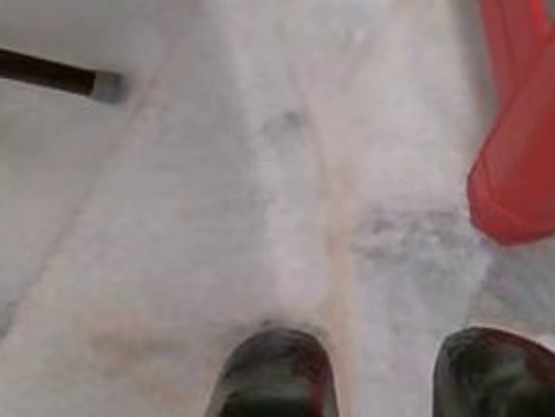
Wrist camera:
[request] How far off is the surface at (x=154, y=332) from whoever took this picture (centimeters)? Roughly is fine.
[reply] 67 cm.
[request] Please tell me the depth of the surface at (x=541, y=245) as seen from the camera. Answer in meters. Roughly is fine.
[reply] 0.69 m.
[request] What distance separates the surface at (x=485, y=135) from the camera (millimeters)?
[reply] 711 mm.
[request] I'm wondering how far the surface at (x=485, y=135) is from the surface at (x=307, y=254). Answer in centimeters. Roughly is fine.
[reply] 17 cm.
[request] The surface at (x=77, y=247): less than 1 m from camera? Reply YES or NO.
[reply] YES.
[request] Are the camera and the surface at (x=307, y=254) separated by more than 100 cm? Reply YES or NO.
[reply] NO.
